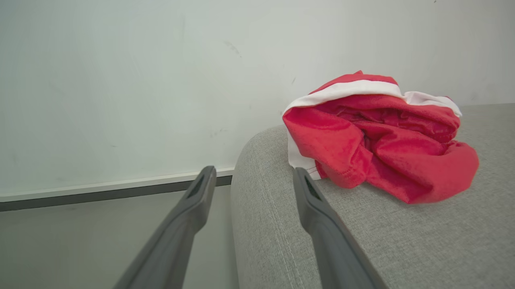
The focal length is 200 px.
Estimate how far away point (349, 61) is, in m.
0.525
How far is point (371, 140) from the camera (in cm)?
19.9
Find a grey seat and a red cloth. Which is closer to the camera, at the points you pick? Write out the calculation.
Grey seat: at (439, 245), depth: about 13.7 cm
Red cloth: at (374, 139), depth: about 19.6 cm
Compare the depths: 13.7 < 19.6
Closer to the camera: grey seat
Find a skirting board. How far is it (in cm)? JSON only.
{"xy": [179, 178], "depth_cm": 63.1}
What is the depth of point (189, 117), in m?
0.535
